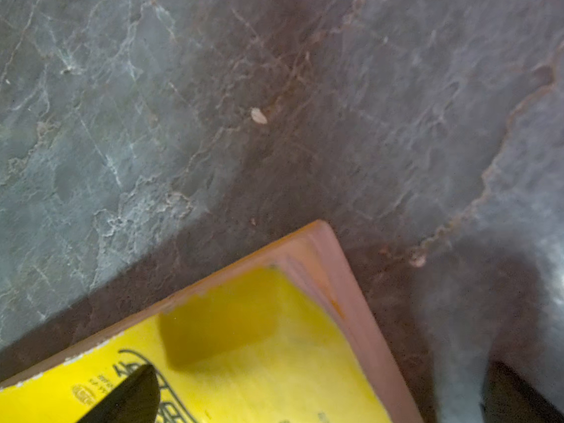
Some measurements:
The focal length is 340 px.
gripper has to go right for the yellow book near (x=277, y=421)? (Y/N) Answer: N
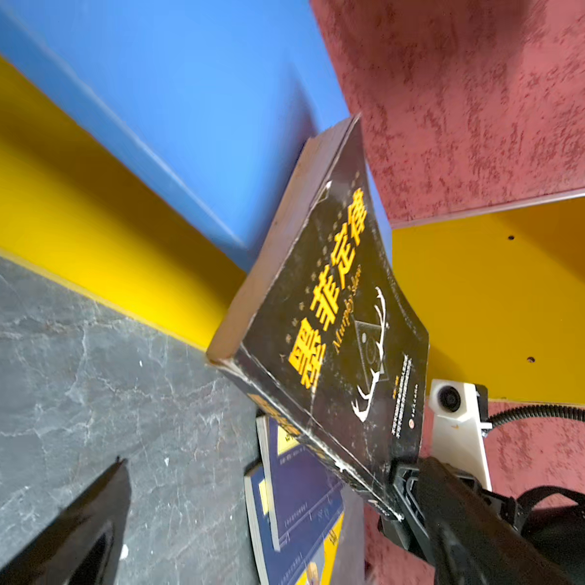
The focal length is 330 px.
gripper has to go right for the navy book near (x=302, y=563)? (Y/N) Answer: Y
